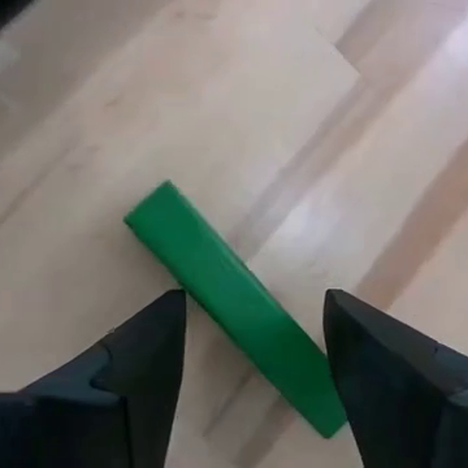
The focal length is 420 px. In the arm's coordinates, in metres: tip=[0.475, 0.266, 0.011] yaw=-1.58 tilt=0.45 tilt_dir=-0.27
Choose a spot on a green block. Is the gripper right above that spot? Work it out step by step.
Green block: at (232, 306)
Spot straight below the gripper: (260, 310)
Gap right in the picture ≈ -0.007 m
Gap up in the picture ≈ 0.001 m
Picture right, in the arm's axes = (cos(yaw), sin(yaw)) = (cos(-1.58), sin(-1.58)) = (-0.009, -1.000)
Picture up, in the arm's axes = (-sin(yaw), cos(yaw)) = (1.000, -0.009)
Move = gap right × picture right + gap up × picture up = -0.007 × (-0.009, -1.000) + 0.001 × (1.000, -0.009) = (0.001, 0.007) m
Target = tip + move = (0.475, 0.266) + (0.001, 0.007) = (0.476, 0.273) m
Length of the move = √(0.001² + 0.007²) = 0.007 m
Lined up (within 0.02 m)? 0.007 < 0.02, so yes
